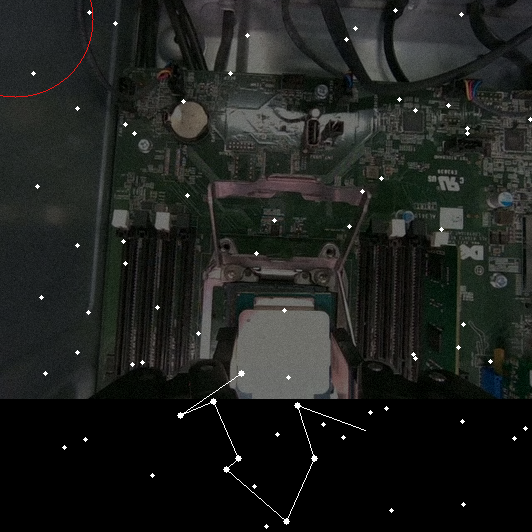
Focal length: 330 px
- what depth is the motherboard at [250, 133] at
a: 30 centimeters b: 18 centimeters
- b
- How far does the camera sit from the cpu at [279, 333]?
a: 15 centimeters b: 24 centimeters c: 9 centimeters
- a
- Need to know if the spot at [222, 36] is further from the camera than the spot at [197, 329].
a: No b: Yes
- b
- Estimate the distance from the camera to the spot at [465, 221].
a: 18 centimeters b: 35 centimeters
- a
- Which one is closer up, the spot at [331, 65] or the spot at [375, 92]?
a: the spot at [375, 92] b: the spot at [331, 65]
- a
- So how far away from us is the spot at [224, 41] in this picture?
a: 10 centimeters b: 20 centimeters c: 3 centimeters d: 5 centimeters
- b
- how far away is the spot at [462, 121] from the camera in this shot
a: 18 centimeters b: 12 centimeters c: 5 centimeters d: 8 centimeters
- a
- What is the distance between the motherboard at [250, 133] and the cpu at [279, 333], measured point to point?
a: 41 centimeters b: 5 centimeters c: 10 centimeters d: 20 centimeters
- c
